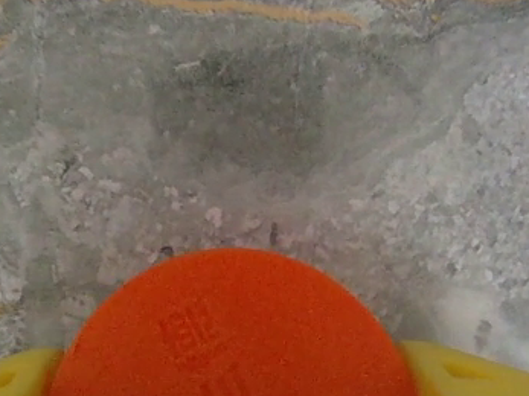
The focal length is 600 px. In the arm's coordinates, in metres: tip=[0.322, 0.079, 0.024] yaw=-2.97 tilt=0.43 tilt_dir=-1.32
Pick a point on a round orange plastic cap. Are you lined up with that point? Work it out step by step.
Round orange plastic cap: at (229, 387)
Where the gripper would land: (229, 376)
Offset right in the image ≈ 0.000 m
Offset up in the image ≈ 0.003 m
Image right, in the arm's axes = (cos(yaw), sin(yaw)) = (cos(-2.97), sin(-2.97)) = (-0.985, -0.171)
Image up, in the arm's axes = (-sin(yaw), cos(yaw)) = (0.171, -0.985)
Move = offset right × image right + offset up × image up = 0.000 × (-0.985, -0.171) + 0.003 × (0.171, -0.985) = (0.001, -0.003) m
Target = tip + move = (0.322, 0.079) + (0.001, -0.003) = (0.323, 0.076) m
Length of the move = √(0.001² + (-0.003)²) = 0.003 m
Lined up (within 0.02 m)? 0.003 < 0.02, so yes
